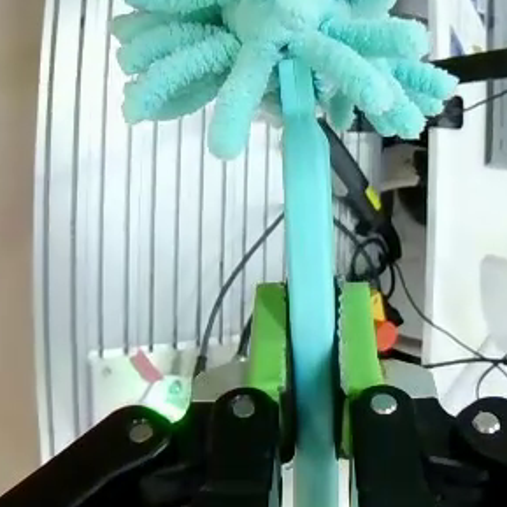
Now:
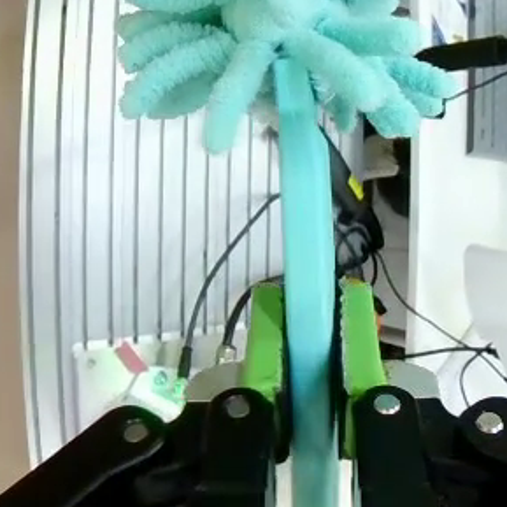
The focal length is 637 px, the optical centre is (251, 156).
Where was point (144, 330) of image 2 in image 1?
[159, 339]
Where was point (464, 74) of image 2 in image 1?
[482, 85]
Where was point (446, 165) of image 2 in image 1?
[464, 175]
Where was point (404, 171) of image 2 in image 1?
[423, 181]
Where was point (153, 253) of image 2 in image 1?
[170, 263]
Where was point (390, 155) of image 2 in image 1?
[410, 165]
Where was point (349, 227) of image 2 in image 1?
[367, 237]
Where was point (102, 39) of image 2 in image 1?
hidden
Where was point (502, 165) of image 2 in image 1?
out of view
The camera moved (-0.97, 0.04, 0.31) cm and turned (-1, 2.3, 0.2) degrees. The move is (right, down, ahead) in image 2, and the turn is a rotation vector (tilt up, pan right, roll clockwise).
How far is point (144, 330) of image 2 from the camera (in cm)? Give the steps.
In image 1: (159, 339)
Lens distortion: too large to triangulate
Estimated depth ≈ 69.3 cm
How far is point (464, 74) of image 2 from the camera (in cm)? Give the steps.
In image 1: (482, 85)
Lens distortion: too large to triangulate
Estimated depth ≈ 84.0 cm
